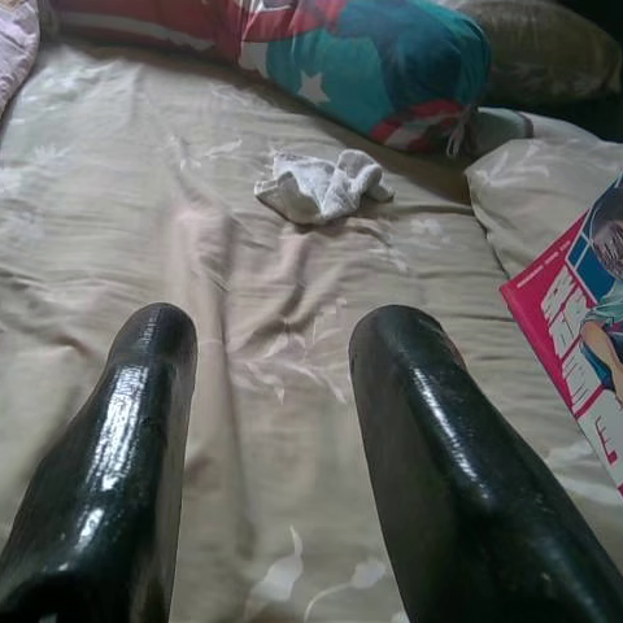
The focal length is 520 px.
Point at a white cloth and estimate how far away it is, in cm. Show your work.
Position in the image: (323, 186)
Edges: (254, 192), (383, 184)
Size in pixels = √((383 − 254)² + (192 − 184)²) = 129 px
True size ≈ 18.3 cm
Distance = focal length × true size ÷ size in pixels = 520 × 18.3 ÷ 129 = 73.8 cm
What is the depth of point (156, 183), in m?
0.664
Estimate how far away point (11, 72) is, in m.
0.772
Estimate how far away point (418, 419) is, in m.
0.070
